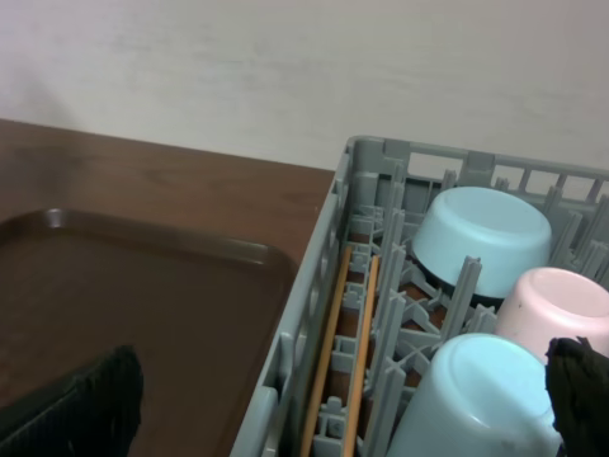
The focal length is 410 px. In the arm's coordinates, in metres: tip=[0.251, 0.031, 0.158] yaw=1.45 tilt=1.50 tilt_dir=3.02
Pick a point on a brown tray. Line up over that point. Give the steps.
Brown tray: pixel (69, 284)
Where the gripper would land: below the image
Offset right in the image ≈ -0.218 m
Offset up in the image ≈ 0.213 m
Image right, in the arm's axes = (cos(yaw), sin(yaw)) = (cos(1.45), sin(1.45)) = (0.121, 0.993)
Image up, in the arm's axes = (-sin(yaw), cos(yaw)) = (-0.993, 0.121)
Move = offset right × image right + offset up × image up = -0.218 × (0.121, 0.993) + 0.213 × (-0.993, 0.121) = (-0.238, -0.191) m
New position = tip + move = (0.251, 0.031) + (-0.238, -0.191) = (0.013, -0.160) m
Distance to move = √((-0.238)² + (-0.191)²) = 0.305 m
Lined up already (within 0.02 m)? 0.305 ≥ 0.02, so no
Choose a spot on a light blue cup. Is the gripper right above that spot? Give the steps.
Light blue cup: pixel (484, 224)
Where the gripper would land: below the image
Offset right in the image ≈ 0.120 m
Offset up in the image ≈ 0.219 m
Image right, in the arm's axes = (cos(yaw), sin(yaw)) = (cos(1.45), sin(1.45)) = (0.121, 0.993)
Image up, in the arm's axes = (-sin(yaw), cos(yaw)) = (-0.993, 0.121)
Move = offset right × image right + offset up × image up = 0.120 × (0.121, 0.993) + 0.219 × (-0.993, 0.121) = (-0.203, 0.146) m
New position = tip + move = (0.251, 0.031) + (-0.203, 0.146) = (0.048, 0.177) m
Distance to move = √((-0.203)² + 0.146²) = 0.250 m
Lined up (within 0.02 m)? 0.250 ≥ 0.02, so no
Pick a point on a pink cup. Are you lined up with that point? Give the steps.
Pink cup: pixel (557, 306)
Where the gripper would land: below the image
Offset right in the image ≈ 0.125 m
Offset up in the image ≈ 0.109 m
Image right, in the arm's axes = (cos(yaw), sin(yaw)) = (cos(1.45), sin(1.45)) = (0.121, 0.993)
Image up, in the arm's axes = (-sin(yaw), cos(yaw)) = (-0.993, 0.121)
Move = offset right × image right + offset up × image up = 0.125 × (0.121, 0.993) + 0.109 × (-0.993, 0.121) = (-0.093, 0.137) m
New position = tip + move = (0.251, 0.031) + (-0.093, 0.137) = (0.158, 0.168) m
Distance to move = √((-0.093)² + 0.137²) = 0.166 m
Lined up (within 0.02 m)? 0.166 ≥ 0.02, so no
